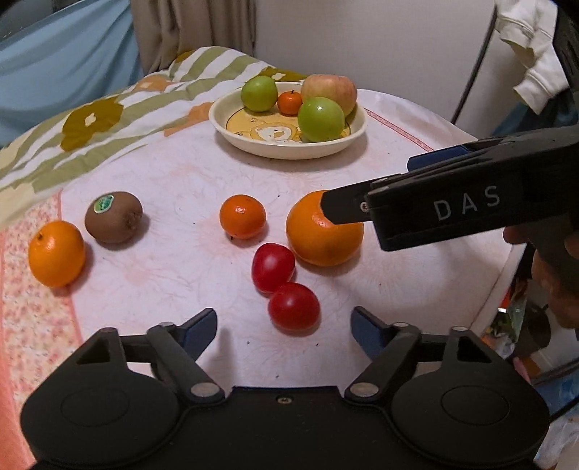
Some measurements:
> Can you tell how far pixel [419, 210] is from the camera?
0.069 meters
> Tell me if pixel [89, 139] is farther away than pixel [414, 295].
yep
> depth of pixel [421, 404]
0.051 meters
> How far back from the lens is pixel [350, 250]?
0.191 meters
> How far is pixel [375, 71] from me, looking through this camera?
0.845 meters
